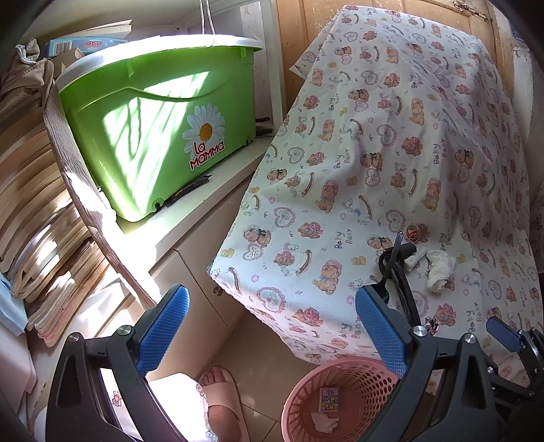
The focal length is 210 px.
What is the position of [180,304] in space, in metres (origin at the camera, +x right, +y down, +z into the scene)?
(-0.047, 0.040, 0.096)

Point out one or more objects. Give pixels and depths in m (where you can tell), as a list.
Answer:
- white cabinet [190,245]: 0.335 m
- tissue [440,272]: 0.184 m
- pink slipper [221,394]: 0.386 m
- basket [306,390]
- green La Mamma bucket [159,129]: 0.256 m

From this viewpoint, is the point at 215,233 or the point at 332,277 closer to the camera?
the point at 332,277

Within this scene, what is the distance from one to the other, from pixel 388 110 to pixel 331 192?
0.170m

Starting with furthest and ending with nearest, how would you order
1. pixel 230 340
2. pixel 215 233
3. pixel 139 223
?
pixel 230 340, pixel 215 233, pixel 139 223

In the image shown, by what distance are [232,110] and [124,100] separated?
0.248 metres

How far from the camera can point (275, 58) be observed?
1.276ft

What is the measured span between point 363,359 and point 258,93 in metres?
0.678

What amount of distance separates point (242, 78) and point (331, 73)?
0.191 metres

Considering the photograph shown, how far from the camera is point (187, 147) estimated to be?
0.325m

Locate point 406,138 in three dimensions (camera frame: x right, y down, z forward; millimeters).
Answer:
(202, -131, 244)

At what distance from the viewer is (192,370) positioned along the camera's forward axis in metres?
0.415

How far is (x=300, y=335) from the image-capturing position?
27.4 centimetres

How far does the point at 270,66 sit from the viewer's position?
0.404 m

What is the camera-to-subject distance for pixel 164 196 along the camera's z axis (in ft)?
1.052

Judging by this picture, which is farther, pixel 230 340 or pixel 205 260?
pixel 230 340

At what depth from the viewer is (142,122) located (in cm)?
22.6

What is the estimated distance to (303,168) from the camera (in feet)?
1.081
